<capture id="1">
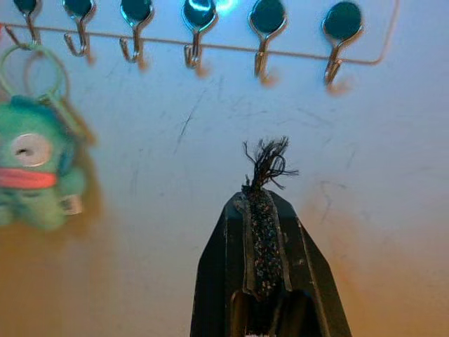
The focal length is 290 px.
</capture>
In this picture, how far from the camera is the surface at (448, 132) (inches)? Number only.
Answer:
6.3
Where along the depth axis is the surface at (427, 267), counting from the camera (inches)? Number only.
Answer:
7.0
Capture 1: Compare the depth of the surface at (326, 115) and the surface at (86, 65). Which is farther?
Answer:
surface at (86, 65)
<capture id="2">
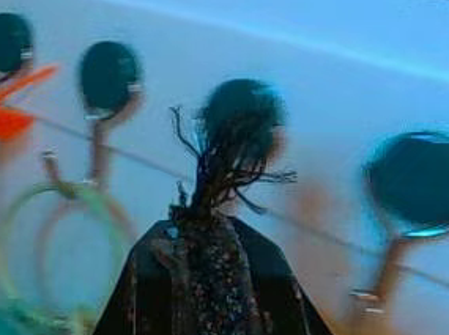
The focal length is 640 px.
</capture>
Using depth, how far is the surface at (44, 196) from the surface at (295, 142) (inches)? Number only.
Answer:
3.0
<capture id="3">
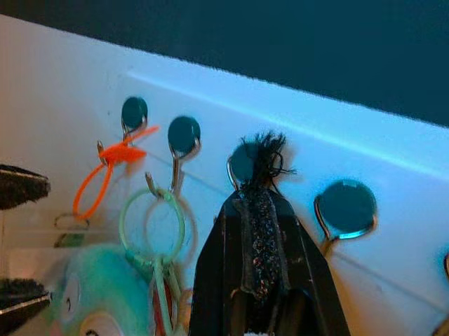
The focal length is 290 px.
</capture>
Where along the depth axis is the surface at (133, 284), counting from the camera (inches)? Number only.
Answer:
5.4
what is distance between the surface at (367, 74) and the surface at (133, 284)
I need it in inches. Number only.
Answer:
5.4
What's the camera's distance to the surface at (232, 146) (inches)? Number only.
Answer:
5.1
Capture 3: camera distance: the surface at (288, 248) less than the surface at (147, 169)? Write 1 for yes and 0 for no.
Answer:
1
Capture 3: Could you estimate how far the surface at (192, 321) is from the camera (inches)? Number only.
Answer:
2.4
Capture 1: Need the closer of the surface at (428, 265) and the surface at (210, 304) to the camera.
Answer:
surface at (210, 304)
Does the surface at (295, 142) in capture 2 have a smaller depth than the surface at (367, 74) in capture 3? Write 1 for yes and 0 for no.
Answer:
0
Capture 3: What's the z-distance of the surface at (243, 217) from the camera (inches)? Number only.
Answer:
3.4
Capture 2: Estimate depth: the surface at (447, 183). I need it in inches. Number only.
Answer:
5.2
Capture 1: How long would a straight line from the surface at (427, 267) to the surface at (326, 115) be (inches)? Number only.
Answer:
4.6
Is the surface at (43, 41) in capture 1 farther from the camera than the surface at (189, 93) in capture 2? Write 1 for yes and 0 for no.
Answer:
1
